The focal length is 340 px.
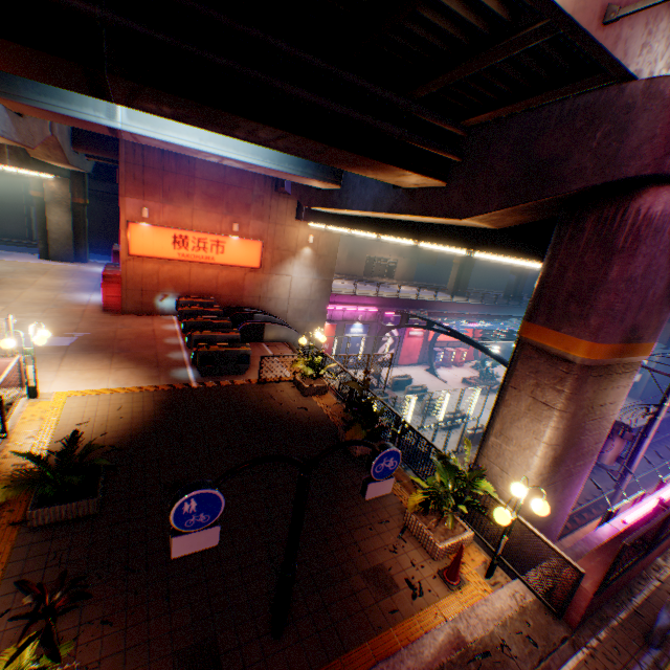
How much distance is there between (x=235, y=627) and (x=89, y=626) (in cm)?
208

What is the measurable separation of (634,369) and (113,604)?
36.8 ft

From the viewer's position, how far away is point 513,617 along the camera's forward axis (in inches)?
239

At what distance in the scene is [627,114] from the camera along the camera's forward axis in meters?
5.32

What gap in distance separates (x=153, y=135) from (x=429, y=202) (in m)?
8.12

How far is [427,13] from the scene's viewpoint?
501cm

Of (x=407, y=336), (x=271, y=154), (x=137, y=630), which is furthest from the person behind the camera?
(x=407, y=336)

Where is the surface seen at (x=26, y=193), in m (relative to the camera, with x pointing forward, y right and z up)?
(32.22, -29.65, 13.64)

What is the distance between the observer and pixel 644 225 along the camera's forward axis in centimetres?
569

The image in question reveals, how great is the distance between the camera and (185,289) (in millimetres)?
18672

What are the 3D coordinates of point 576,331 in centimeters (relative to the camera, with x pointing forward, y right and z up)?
(643, 463, 7)

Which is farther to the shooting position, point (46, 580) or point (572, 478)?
point (572, 478)

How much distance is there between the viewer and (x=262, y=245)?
1966 centimetres

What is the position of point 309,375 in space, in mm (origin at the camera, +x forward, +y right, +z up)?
(12930, -990, -1556)

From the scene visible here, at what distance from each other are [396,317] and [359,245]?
2281 centimetres

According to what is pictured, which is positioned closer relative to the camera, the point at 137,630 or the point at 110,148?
the point at 137,630

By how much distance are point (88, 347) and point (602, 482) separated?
32.2 meters

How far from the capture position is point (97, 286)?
21.7m

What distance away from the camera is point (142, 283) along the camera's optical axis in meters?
17.6

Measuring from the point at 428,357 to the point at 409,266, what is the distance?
27.2 meters

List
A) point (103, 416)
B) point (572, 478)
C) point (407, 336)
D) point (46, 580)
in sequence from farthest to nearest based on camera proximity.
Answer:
point (407, 336), point (103, 416), point (572, 478), point (46, 580)

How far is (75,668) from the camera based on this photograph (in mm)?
4129

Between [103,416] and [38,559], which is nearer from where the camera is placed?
[38,559]
